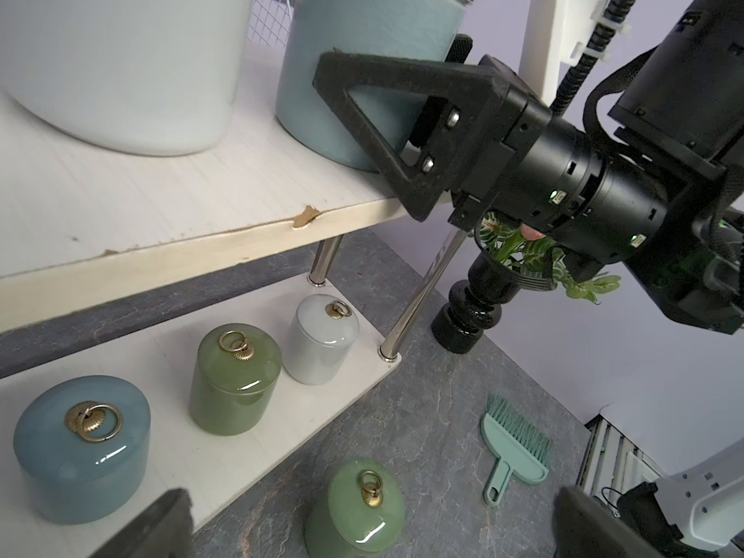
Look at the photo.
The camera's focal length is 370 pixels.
the pale blue canister at pixel (x=83, y=430) fingertip range (centimetres) = 23.4
distance, fingertips to the white canister at pixel (x=324, y=329) (centimetres) = 30.4
